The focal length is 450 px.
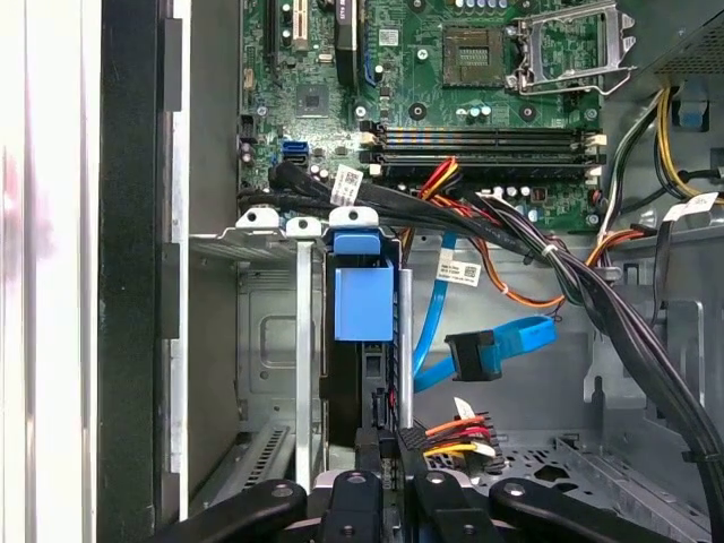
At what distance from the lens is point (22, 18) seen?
320 mm

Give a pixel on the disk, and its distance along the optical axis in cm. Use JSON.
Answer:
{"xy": [362, 296], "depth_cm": 16.0}

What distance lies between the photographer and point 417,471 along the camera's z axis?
12.4 cm

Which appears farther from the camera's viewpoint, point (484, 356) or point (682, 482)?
point (682, 482)

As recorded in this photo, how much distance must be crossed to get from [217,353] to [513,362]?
200 mm

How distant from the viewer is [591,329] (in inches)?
10.41

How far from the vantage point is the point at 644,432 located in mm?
264

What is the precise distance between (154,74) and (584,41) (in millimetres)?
290

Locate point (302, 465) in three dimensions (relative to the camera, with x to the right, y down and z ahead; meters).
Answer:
(-0.020, 0.068, 0.162)

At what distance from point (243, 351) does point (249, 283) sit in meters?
0.047

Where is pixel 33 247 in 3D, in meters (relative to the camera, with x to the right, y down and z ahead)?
(-0.235, -0.021, 0.320)

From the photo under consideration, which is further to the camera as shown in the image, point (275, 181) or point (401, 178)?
point (401, 178)

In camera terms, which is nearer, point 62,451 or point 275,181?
point 275,181

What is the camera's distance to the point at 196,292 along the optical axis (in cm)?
22.1

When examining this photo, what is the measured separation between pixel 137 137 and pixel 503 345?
16.3 cm

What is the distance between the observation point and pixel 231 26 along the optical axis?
0.915 ft

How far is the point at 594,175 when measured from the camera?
30.2cm

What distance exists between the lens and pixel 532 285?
314mm
